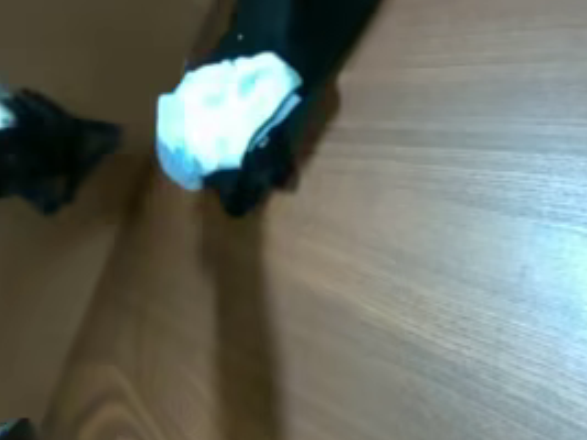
- Which has the larger distance to the camera, pixel (412,174) or pixel (209,234)?
- Pixel (209,234)
- How far does pixel (326,240) lie from the point of view of this shot in cm?
- Roughly 59.8 cm
- At what distance from the camera does pixel (161,1) appear in cm?
- Roughly 91.6 cm
- dist pixel (348,256) to pixel (326,240) in cm?
- Roughly 3.5 cm
- Determine whether pixel (348,256) is positioned farther from the camera than pixel (144,335). Return a boolean.
- False
- How far off is pixel (412,69) from whoever took this picture in cm?
- Roughly 57.6 cm
